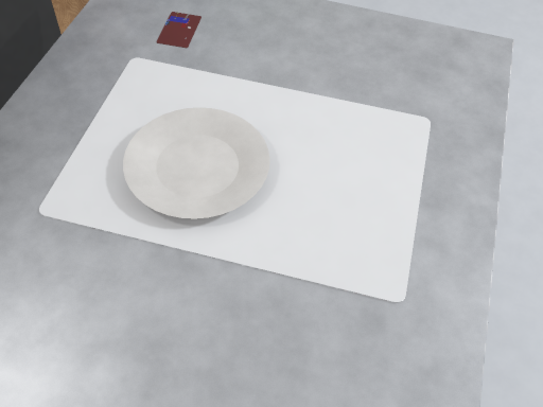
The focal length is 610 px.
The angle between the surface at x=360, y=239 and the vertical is 90 degrees.
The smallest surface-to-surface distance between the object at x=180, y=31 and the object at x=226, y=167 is 16 cm.
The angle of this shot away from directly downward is 37 degrees.
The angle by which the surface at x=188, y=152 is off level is 0 degrees.
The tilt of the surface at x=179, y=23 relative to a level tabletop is 0 degrees.
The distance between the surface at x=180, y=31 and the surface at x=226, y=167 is 31 cm.
